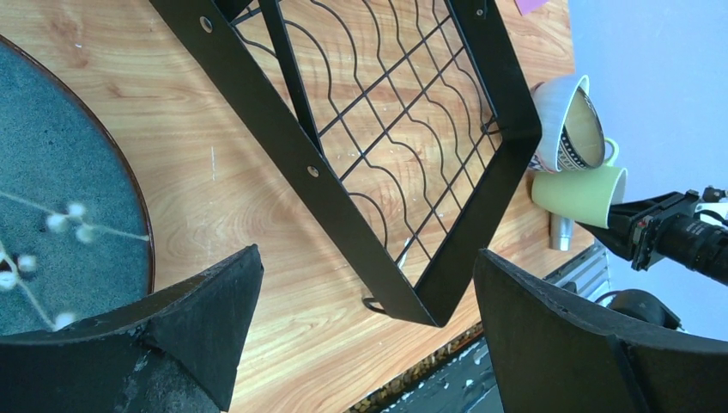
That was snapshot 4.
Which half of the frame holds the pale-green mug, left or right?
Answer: right
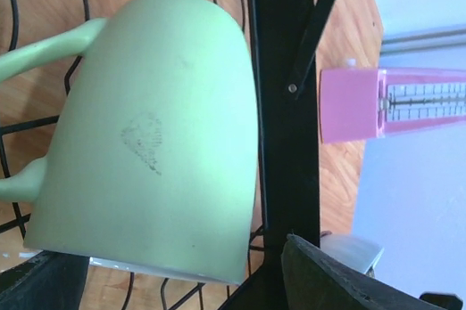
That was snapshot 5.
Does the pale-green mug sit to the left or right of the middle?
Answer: left
